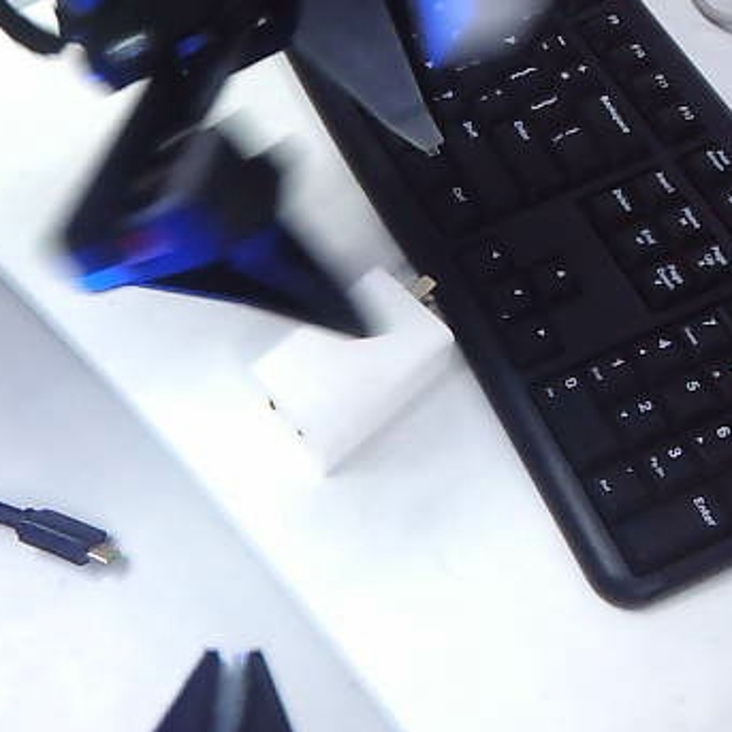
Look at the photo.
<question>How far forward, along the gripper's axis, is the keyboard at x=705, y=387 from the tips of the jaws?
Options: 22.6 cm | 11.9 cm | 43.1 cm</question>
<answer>22.6 cm</answer>
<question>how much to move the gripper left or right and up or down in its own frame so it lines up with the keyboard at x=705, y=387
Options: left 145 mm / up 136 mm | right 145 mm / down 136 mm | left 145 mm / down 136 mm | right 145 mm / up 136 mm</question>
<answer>right 145 mm / down 136 mm</answer>
